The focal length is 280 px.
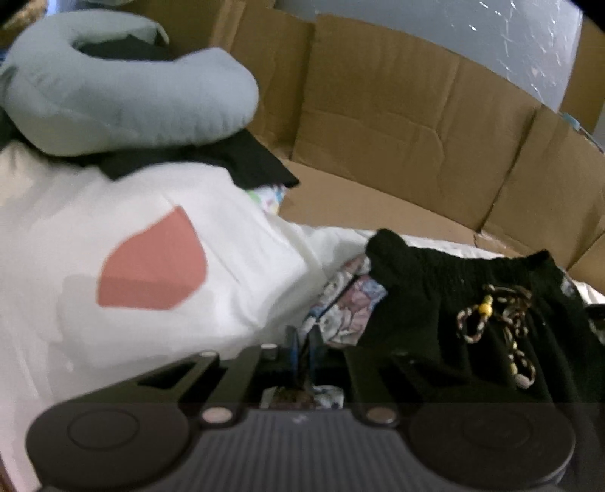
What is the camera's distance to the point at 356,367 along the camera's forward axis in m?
0.080

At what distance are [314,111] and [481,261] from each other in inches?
10.60

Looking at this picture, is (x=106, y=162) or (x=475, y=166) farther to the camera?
(x=475, y=166)

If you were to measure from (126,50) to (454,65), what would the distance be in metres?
0.355

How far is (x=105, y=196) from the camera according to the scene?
14.8 cm

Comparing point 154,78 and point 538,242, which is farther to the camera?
point 538,242

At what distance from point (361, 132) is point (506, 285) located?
0.249m

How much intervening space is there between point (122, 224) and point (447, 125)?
344 millimetres

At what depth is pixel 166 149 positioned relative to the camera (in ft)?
0.642

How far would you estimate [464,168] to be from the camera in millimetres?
299

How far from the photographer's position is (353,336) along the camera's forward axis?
175mm

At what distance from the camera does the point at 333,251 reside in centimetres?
23.5

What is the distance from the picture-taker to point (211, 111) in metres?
0.210

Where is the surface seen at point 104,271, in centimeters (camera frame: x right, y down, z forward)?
(-11.4, 1.0, 13.0)

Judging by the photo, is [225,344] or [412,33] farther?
[412,33]

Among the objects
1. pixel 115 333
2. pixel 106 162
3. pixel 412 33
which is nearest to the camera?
pixel 115 333

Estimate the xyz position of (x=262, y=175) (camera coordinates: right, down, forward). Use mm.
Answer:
(-40, -81, 274)

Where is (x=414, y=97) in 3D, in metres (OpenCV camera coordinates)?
(0.133, -0.185, 0.270)

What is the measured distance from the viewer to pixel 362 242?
0.819 ft

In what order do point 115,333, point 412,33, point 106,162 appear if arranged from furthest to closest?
1. point 412,33
2. point 106,162
3. point 115,333

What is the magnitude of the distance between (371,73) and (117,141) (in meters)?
0.277

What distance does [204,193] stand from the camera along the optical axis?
0.181 meters

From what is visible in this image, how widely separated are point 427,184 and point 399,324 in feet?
0.781
